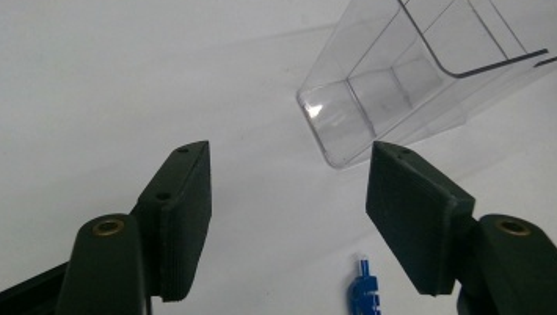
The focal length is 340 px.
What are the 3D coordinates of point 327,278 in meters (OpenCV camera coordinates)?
(0.027, 0.068, 0.189)

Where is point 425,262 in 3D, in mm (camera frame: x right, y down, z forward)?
(35, 25, 82)

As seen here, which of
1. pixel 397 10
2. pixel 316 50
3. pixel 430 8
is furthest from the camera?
pixel 316 50

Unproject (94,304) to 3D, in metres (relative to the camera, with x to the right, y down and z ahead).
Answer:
(-0.029, 0.023, 0.052)

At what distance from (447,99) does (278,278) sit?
0.12 meters

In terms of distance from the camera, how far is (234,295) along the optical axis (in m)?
0.17

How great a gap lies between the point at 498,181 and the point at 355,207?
0.404ft

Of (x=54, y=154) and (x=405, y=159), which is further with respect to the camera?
(x=54, y=154)

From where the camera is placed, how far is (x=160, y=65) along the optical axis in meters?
0.21

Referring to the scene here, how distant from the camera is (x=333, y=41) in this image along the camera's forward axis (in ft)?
0.59

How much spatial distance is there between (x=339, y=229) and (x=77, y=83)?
0.17 meters

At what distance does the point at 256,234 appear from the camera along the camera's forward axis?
0.19 metres

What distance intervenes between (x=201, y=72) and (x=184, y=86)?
1.6 cm

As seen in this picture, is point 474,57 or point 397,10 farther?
point 474,57

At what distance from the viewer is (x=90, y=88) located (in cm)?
19.2

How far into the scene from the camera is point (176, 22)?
0.740 feet

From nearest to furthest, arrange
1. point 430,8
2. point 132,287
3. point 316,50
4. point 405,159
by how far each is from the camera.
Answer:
point 132,287
point 405,159
point 430,8
point 316,50

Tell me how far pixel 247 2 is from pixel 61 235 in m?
0.19

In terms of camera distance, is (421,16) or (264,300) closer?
(264,300)

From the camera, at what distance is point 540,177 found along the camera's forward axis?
26.9 cm

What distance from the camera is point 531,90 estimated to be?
0.31 meters

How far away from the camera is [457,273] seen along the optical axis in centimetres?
7.7

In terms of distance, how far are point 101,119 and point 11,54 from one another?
63 millimetres
